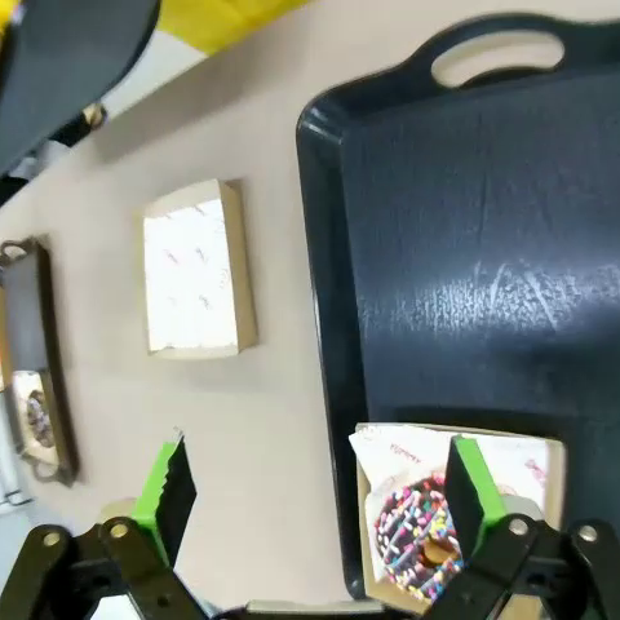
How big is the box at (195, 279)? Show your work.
Physical size: about 15.0 cm
Opposite edges: (186, 187), (203, 358)
Size in the image = sqrt((203 - 186)^2 + (358 - 187)^2) = 172 px
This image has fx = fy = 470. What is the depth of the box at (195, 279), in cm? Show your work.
Distance from the camera = focal length * physical size / size in the image = 470 * 15.0 / 172 = 41.0 cm
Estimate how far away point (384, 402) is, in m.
0.321
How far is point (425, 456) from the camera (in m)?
0.272
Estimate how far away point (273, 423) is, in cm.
39.2
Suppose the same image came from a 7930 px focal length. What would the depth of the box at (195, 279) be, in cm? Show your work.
Distance from the camera = focal length * physical size / size in the image = 7930 * 15.0 / 172 = 691.6 cm
